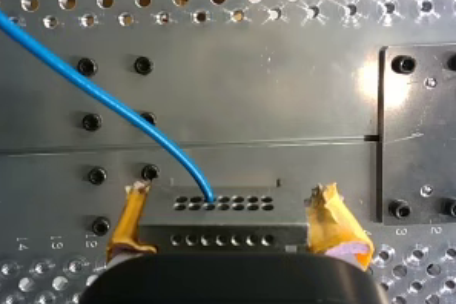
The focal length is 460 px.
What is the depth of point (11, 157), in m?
0.261
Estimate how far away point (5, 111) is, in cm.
25.6
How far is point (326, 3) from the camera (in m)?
0.247
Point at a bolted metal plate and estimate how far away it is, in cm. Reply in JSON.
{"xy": [427, 108], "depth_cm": 25.2}
